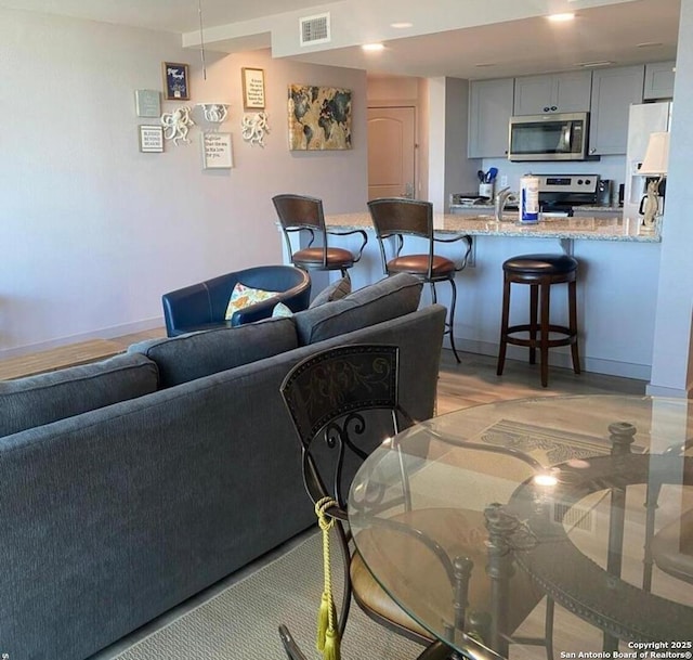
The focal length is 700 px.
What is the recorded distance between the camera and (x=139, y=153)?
18.3 feet

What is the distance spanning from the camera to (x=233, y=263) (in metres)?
6.45

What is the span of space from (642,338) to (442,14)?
2.35m

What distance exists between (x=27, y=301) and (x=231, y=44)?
2.60 meters

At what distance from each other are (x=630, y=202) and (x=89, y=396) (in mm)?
5368

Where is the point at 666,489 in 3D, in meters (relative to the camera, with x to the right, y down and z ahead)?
(0.81, 0.40, 1.76)

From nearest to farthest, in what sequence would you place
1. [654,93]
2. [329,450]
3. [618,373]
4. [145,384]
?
[145,384], [329,450], [618,373], [654,93]

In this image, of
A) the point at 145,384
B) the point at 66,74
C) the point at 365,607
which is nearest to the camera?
the point at 365,607

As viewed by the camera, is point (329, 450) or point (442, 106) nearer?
point (329, 450)

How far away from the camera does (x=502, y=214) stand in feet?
16.0

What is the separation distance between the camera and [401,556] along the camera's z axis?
1421 mm

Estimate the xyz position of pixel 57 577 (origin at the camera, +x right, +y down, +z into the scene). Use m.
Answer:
(-0.71, 0.61, 1.71)

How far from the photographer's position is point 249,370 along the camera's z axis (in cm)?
212

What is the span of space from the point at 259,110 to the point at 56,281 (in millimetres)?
2408

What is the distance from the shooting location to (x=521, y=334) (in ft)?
15.1

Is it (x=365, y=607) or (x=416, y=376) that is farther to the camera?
(x=416, y=376)

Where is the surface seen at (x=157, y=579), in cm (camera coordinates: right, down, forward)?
(-53, 70, 196)

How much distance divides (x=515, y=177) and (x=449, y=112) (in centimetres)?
108

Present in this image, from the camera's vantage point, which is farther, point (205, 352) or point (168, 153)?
point (168, 153)

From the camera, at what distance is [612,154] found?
657cm

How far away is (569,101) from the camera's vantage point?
665cm

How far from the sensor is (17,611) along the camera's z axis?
1.65 metres

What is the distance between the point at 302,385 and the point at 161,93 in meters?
4.68
